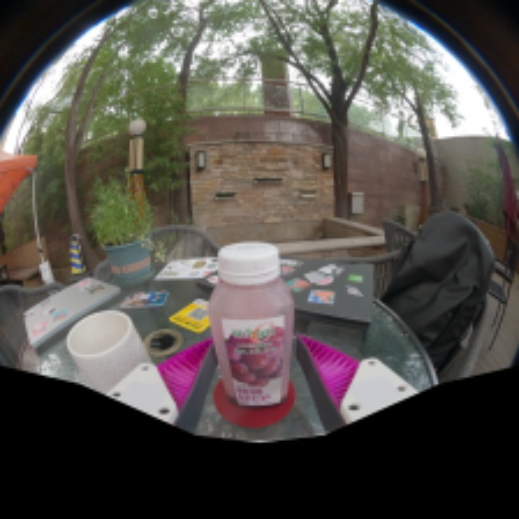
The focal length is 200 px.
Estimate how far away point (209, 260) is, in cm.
63.2
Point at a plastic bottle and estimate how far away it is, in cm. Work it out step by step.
Pixel: (251, 309)
Opposite edges: (212, 323), (293, 323)
Size in the image = 293 − 212 = 81 px
Actual size ≈ 5.3 cm
Distance from the camera = focal length × actual size / size in the image = 200 × 5.3 / 81 = 13.1 cm
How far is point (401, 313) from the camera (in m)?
0.39
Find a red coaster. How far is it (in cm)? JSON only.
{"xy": [244, 418], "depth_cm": 14.7}
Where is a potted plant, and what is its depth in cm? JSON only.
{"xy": [133, 249], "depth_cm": 43.3}
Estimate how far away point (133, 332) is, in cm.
15.1
